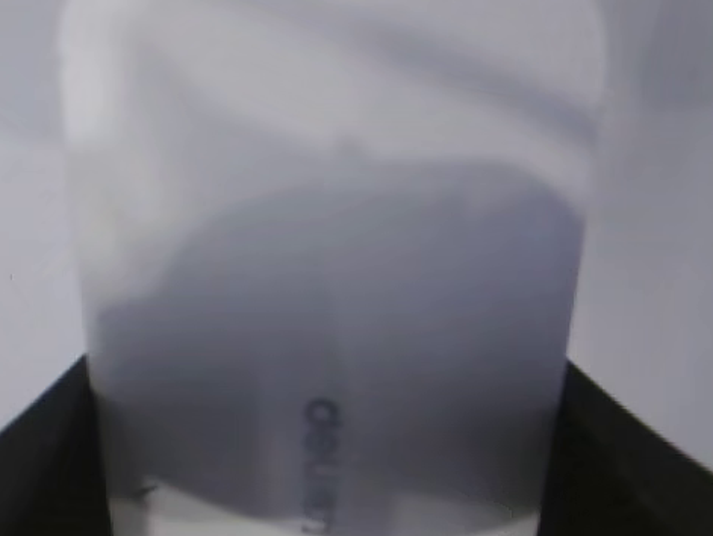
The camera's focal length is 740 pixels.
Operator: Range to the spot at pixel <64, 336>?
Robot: 26.6 cm
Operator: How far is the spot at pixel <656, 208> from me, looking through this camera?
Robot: 30.1 cm
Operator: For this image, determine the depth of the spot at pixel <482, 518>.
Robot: 11.3 cm
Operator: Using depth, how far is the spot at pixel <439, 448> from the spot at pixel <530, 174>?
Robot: 4.1 cm
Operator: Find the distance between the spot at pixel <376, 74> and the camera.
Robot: 8.8 cm
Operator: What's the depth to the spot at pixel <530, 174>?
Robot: 9.4 cm
